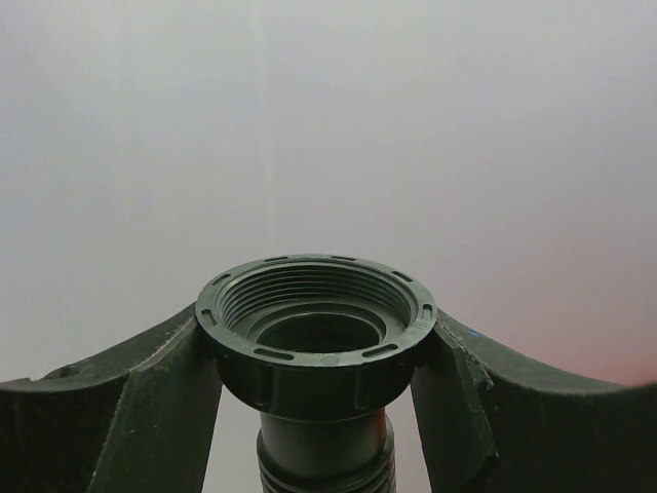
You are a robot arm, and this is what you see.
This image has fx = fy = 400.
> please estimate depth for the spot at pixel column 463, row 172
0.610 meters
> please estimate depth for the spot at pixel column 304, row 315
0.142 meters
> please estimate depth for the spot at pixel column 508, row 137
0.613 meters
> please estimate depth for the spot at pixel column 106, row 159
0.539 meters
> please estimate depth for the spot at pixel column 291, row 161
0.576 meters
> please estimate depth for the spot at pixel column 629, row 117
0.632 meters
